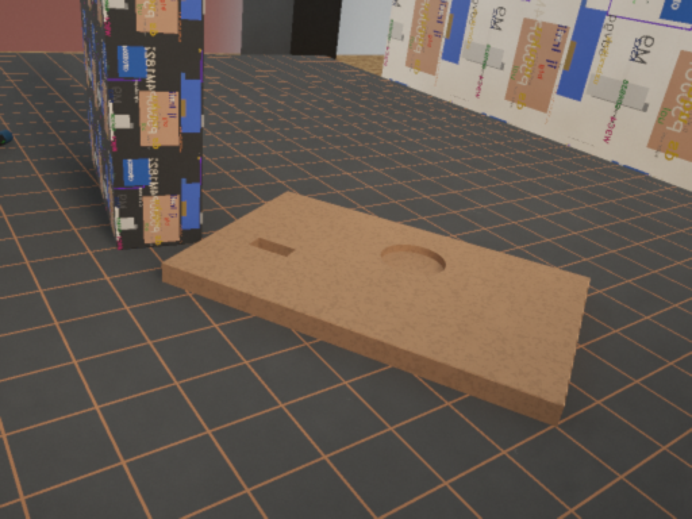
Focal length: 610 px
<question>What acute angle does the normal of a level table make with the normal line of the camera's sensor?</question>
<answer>Around 63 deg</answer>
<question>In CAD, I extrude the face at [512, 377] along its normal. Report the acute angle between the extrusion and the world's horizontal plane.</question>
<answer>Around 90 deg</answer>
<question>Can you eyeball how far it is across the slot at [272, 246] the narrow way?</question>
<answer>Around 0.01 meters</answer>
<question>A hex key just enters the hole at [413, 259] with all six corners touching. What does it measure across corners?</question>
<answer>Around 0.04 meters</answer>
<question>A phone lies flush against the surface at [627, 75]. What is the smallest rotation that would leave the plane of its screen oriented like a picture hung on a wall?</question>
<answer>Around 0 deg</answer>
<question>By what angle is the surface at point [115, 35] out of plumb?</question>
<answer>Around 0 deg</answer>
